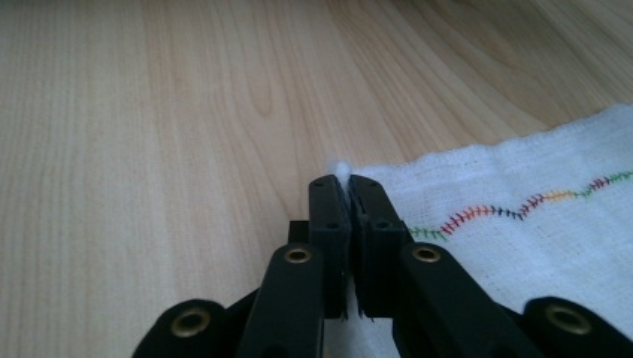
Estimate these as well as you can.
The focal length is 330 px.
1. From where this photo was taken, how far away is the cloth seen at (523,224), in inches?
roughly 3.8 inches
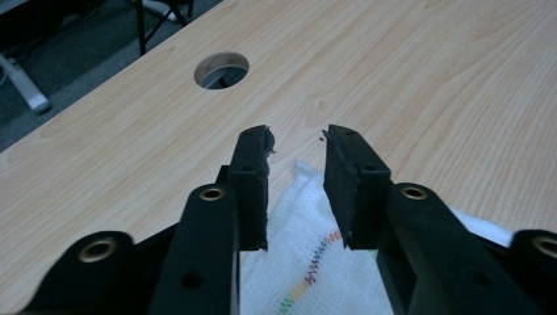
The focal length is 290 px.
2. From where this photo was taken, how far away is the cloth seen at (302,263), in inches?
roughly 6.1 inches
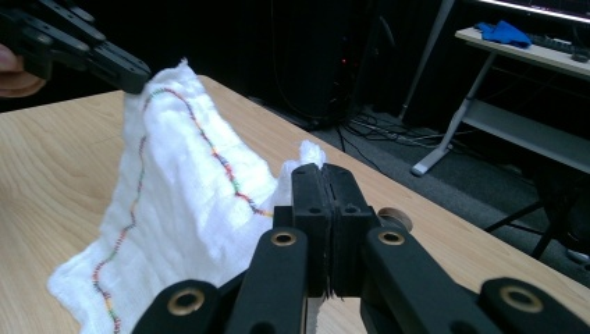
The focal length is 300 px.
3. From where this photo was taken, how far away is the cloth seen at (181,195), in inches?
roughly 7.6 inches
